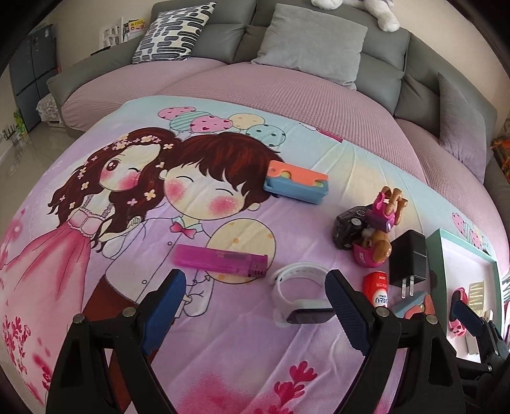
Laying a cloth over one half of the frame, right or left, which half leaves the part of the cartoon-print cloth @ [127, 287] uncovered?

Right.

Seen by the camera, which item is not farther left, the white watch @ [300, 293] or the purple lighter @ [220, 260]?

The white watch.

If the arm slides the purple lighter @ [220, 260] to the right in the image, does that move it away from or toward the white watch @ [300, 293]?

Toward.

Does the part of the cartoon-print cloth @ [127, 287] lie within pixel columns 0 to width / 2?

Yes.

